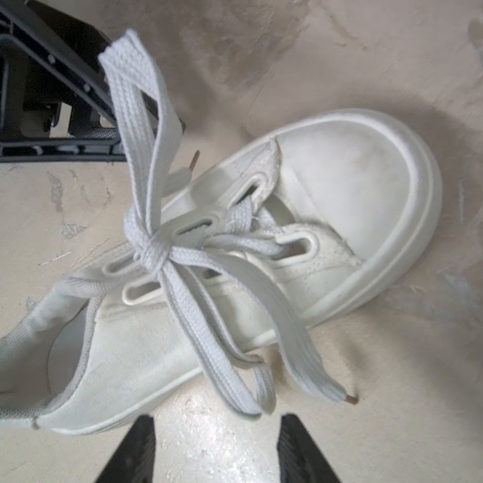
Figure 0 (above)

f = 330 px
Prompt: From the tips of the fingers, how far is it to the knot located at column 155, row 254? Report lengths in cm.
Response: 6.8 centimetres.

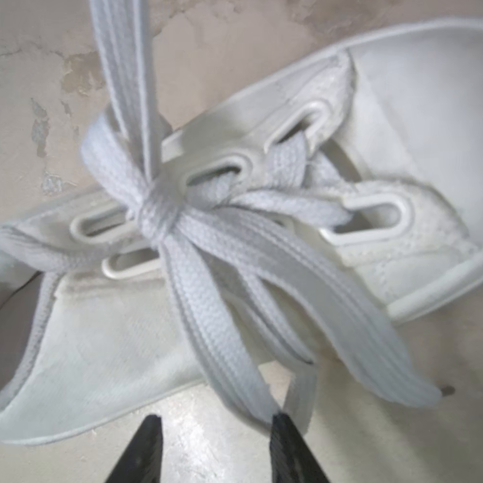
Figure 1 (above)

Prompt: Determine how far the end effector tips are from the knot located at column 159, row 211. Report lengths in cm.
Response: 6.2 centimetres.

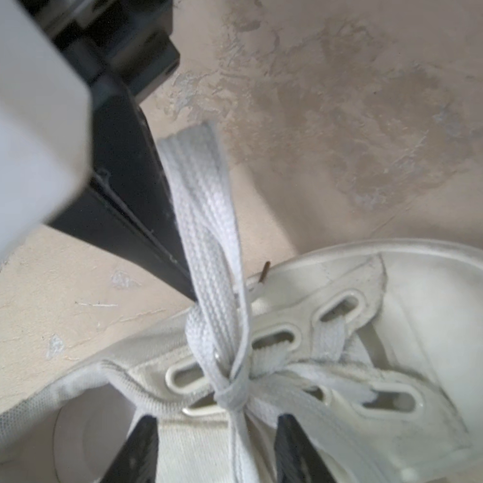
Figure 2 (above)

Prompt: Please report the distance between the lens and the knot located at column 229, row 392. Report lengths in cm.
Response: 11.1 centimetres.

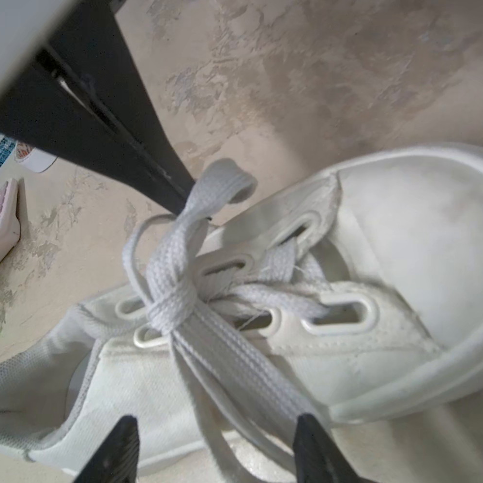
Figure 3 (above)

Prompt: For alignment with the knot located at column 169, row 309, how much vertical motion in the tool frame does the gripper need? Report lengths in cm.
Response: Up by 2.1 centimetres.

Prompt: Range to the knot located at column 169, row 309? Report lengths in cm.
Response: 11.1 centimetres.

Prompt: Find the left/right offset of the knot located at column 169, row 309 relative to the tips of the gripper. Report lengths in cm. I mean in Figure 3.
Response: Left by 1.5 centimetres.

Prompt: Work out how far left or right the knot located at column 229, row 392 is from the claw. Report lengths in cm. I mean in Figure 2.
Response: Right by 0.5 centimetres.

